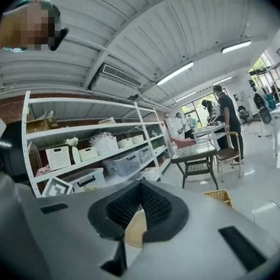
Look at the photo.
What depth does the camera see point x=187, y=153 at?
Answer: It's 3.5 ft away.
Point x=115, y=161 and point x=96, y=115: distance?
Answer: Approximately 3.5 ft.
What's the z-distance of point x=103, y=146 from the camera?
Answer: It's about 3.6 ft away.
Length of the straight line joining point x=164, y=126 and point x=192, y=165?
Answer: Estimated: 6.1 ft.
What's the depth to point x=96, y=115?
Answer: About 5.1 ft from the camera.
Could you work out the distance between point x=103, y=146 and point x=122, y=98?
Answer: Roughly 6.0 ft.
